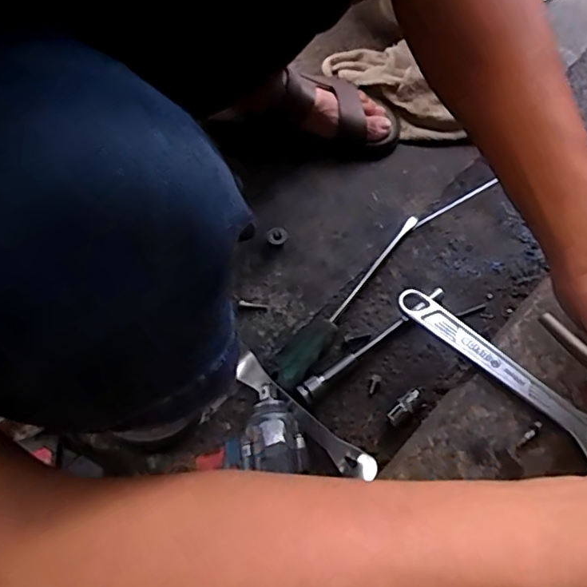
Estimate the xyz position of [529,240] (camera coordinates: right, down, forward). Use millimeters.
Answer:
(284, -64, 632)

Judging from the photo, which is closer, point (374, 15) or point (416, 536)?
point (416, 536)

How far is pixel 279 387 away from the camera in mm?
549

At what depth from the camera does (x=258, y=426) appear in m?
0.499

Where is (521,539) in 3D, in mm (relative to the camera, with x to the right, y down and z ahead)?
(85, 91, 193)

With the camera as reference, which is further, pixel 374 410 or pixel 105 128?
pixel 374 410

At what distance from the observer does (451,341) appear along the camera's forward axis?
52.6 centimetres

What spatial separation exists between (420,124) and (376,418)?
15.18 inches

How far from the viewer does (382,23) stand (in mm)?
752

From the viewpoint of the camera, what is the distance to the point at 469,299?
23.87 inches

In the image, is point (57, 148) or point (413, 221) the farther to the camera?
point (413, 221)

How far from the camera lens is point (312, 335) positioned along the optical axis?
1.918ft

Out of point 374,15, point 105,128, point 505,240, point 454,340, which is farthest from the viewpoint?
point 374,15

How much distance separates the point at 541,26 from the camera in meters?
0.309

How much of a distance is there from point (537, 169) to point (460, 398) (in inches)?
10.35

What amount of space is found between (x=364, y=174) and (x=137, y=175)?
1.744 feet

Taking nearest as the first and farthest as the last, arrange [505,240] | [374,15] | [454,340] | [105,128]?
[105,128] → [454,340] → [505,240] → [374,15]

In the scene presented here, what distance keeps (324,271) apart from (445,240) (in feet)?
0.498

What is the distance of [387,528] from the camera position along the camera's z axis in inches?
7.95

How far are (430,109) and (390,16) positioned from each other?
153mm

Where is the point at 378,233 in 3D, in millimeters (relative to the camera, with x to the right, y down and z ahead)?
(103, -72, 645)

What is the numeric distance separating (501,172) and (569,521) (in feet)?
0.726

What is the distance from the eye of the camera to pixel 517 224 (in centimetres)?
64.2
